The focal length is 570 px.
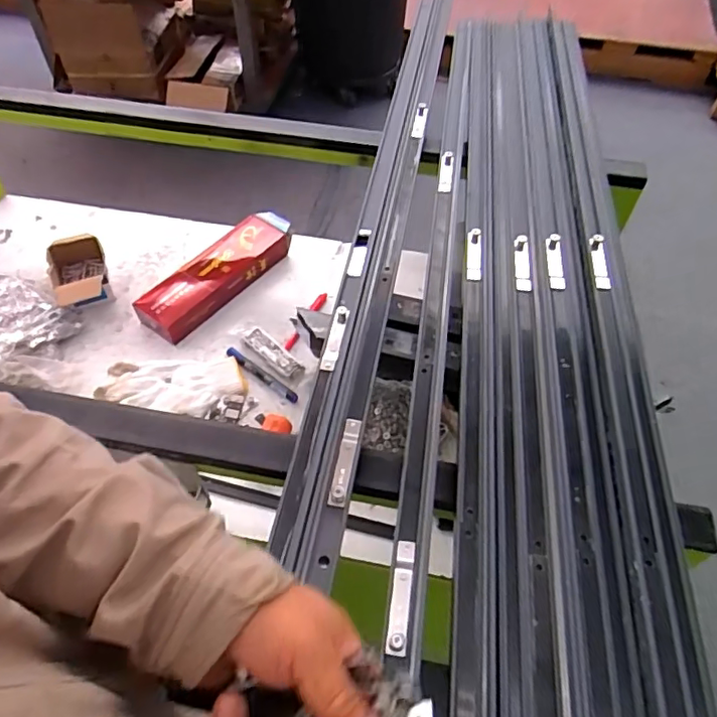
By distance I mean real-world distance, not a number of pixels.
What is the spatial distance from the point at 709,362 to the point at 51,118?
1754 mm

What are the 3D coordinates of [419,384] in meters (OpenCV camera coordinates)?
(0.062, 0.026, 0.578)

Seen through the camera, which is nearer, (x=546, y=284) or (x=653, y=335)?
(x=546, y=284)

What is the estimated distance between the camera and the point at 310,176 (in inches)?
80.57

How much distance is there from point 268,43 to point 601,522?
251.9 centimetres

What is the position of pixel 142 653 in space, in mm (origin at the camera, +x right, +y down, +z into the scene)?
(-115, 157, 303)

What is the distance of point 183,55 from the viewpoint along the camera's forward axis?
2.30 m

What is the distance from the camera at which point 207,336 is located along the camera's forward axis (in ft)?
3.12

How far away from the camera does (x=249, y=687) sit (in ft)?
1.02

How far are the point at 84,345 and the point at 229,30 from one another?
1963 millimetres

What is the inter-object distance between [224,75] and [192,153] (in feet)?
1.08

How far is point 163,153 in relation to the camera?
7.104ft

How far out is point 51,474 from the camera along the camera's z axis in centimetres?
31.5

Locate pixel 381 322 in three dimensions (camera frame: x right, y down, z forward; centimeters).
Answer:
(2.5, -3.9, 62.5)

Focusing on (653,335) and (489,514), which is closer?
(489,514)

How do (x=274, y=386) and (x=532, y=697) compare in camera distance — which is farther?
(x=274, y=386)

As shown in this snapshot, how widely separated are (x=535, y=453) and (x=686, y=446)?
3.720ft

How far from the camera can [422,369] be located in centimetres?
58.3

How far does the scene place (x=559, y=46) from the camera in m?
0.95

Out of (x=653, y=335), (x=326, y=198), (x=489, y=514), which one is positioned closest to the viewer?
(x=489, y=514)

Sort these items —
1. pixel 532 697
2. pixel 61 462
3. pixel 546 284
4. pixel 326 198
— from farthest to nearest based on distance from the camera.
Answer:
pixel 326 198, pixel 546 284, pixel 532 697, pixel 61 462

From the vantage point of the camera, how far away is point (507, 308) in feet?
2.02

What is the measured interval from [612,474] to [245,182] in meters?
1.97
